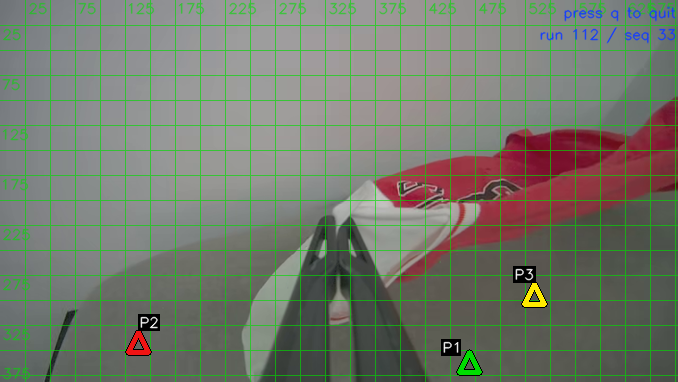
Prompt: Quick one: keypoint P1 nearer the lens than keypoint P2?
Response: yep

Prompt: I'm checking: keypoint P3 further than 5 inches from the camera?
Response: yep

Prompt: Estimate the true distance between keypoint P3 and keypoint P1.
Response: Straight line: 3.8 inches.

